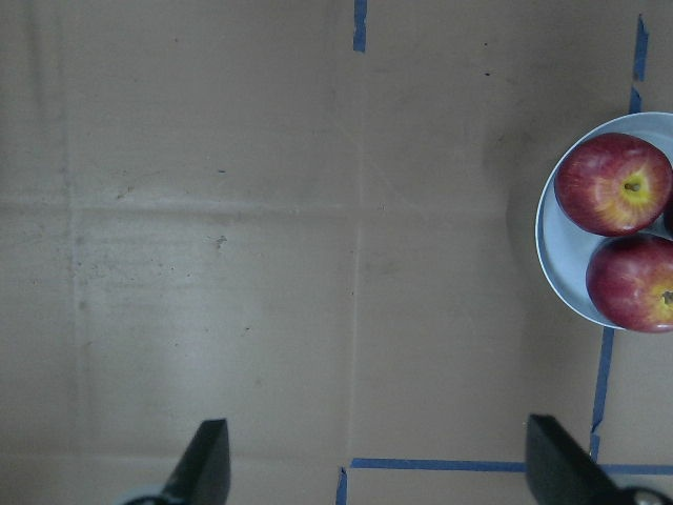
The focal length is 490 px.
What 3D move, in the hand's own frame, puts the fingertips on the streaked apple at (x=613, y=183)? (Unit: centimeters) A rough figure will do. 19 centimeters right, then 9 centimeters up, then 21 centimeters forward.
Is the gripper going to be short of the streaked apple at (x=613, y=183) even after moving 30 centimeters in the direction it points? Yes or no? No.
